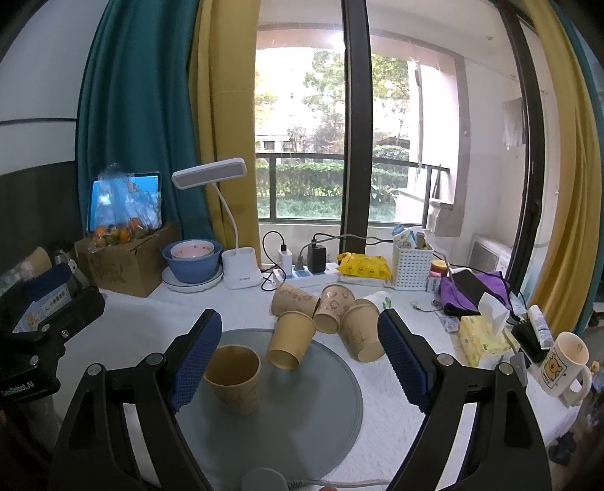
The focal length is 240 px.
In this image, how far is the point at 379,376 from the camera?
0.315 m

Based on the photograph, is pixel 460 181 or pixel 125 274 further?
pixel 460 181

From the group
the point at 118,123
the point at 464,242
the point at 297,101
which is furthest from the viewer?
the point at 464,242

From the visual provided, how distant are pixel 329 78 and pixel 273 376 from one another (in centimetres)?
210.2

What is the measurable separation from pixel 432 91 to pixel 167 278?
2.678m

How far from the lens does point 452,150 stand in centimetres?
180.7

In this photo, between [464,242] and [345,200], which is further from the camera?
[464,242]

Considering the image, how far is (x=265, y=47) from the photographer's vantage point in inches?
59.45

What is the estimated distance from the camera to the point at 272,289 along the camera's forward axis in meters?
0.568

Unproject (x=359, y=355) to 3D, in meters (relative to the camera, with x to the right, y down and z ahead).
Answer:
(0.092, 0.173, 0.335)

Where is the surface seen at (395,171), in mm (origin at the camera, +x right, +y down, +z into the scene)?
(953, -746, 2171)

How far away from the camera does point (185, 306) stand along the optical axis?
479 mm

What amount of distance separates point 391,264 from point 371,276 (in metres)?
0.081

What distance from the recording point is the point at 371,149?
0.603 m

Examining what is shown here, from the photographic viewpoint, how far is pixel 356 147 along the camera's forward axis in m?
0.605

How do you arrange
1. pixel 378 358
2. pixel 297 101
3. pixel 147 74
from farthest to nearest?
pixel 297 101 → pixel 147 74 → pixel 378 358

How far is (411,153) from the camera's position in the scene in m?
2.074

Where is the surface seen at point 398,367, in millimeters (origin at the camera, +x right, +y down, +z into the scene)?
(42, 53, 86)

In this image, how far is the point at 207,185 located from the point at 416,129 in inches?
88.72

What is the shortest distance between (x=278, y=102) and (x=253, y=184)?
5.172 feet

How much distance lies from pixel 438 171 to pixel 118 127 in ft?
8.326

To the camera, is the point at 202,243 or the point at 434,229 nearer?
the point at 202,243

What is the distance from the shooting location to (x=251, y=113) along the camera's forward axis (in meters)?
0.494
